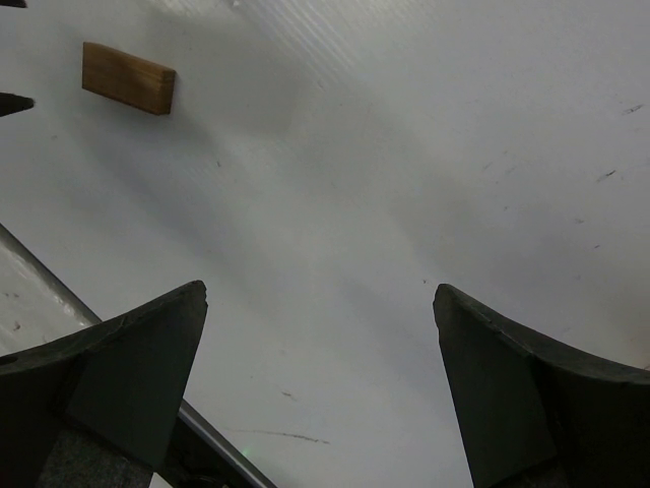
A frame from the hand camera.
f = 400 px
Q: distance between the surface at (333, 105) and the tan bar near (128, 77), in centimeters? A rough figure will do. My estimate is 14 centimeters.
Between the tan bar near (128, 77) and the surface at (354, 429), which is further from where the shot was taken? The surface at (354, 429) is further.
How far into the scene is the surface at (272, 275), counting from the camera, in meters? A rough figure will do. Depth: 0.30 meters.
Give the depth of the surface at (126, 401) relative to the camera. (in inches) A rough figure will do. I'd say 4 inches.
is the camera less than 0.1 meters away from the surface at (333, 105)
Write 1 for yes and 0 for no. 0
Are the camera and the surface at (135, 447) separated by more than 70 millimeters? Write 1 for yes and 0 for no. 1
